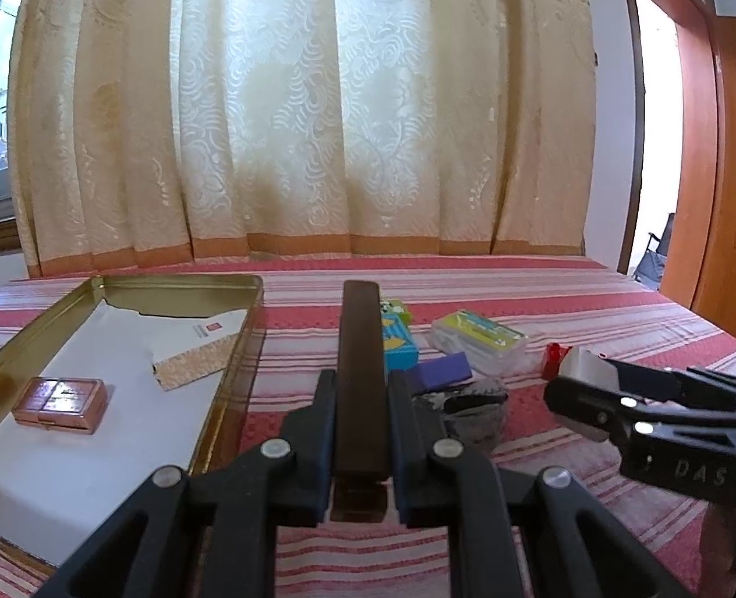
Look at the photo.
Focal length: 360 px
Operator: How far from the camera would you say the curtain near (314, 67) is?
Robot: Approximately 40.8 cm.
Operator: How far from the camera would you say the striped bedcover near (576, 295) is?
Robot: Approximately 46.3 cm.
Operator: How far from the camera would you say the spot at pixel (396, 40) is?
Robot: Approximately 42.0 cm.
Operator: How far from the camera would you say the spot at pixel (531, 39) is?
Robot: Approximately 44.1 cm.
